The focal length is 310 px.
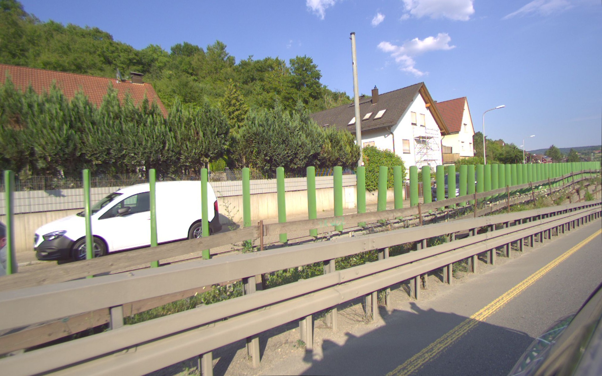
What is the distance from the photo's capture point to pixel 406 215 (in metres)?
6.70

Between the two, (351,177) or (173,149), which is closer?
(173,149)

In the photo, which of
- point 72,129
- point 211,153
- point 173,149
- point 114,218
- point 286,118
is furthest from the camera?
point 286,118

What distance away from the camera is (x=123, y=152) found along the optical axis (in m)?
10.1

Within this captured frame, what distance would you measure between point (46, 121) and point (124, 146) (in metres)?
2.00

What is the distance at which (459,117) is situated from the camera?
148ft

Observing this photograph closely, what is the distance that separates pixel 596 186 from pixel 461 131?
24894 millimetres

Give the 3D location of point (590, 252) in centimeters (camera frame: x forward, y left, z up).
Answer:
(712, -670, -150)

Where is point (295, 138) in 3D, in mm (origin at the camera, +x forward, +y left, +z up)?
(14112, 76, 2025)

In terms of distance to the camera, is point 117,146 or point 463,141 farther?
point 463,141

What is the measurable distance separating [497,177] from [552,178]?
5.19 meters

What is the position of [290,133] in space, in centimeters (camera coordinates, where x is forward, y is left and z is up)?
(1408, 31, 223)

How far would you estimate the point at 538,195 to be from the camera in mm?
12026

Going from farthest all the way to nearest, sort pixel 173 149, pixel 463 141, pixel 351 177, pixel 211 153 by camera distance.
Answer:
pixel 463 141 > pixel 351 177 > pixel 211 153 > pixel 173 149

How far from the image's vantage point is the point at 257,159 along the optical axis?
1323 centimetres

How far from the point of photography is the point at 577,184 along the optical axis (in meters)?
17.9

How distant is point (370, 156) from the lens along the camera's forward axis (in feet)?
62.4

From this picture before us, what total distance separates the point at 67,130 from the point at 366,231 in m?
8.91

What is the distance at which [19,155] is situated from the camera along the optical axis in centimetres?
906

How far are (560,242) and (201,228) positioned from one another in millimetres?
9867

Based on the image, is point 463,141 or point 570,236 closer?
point 570,236

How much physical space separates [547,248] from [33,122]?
13.7 meters

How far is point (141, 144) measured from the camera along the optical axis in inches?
399
